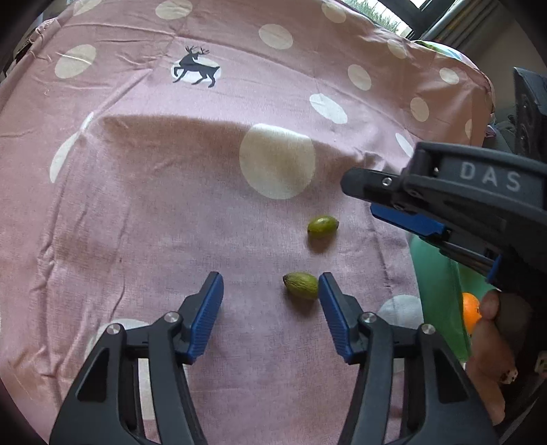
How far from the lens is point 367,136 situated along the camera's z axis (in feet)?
0.919

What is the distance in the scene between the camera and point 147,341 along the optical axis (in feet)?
0.207

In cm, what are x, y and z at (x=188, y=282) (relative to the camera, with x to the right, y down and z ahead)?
(-5.4, 3.7, 12.1)

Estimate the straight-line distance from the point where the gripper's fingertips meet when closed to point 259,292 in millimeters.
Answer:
15

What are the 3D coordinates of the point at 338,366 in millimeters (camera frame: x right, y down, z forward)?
(49, 107, 126)

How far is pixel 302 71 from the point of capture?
0.953ft

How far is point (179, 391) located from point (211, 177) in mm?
134

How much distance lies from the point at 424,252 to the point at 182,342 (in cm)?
20.6

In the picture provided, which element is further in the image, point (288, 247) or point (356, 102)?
point (356, 102)

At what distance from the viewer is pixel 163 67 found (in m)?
0.183

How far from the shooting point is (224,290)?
12.8 cm

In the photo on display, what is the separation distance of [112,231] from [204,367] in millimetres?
103

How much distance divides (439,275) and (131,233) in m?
0.237

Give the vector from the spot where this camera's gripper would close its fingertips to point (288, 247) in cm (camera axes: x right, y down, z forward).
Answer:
(1.1, -1.7, 2.6)

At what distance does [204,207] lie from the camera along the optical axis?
140 mm

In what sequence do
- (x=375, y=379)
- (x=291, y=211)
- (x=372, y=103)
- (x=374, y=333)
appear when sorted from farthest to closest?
1. (x=372, y=103)
2. (x=291, y=211)
3. (x=374, y=333)
4. (x=375, y=379)

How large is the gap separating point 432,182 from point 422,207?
18mm

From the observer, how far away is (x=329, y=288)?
0.102 metres

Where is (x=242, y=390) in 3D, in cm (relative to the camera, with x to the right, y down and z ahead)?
(-2.0, 10.6, 10.1)

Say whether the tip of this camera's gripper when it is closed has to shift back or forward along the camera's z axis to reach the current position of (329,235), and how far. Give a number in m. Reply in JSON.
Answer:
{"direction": "forward", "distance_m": 0.037}

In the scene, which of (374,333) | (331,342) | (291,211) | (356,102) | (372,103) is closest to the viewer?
(374,333)

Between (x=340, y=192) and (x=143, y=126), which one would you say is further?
(x=340, y=192)

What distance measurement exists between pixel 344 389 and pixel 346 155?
205 mm

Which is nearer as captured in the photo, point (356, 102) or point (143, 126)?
point (143, 126)

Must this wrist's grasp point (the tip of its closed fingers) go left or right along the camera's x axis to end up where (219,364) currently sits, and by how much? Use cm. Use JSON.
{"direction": "left", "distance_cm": 3.3}

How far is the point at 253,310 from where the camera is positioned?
5.08 inches

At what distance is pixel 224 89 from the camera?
20.4 cm
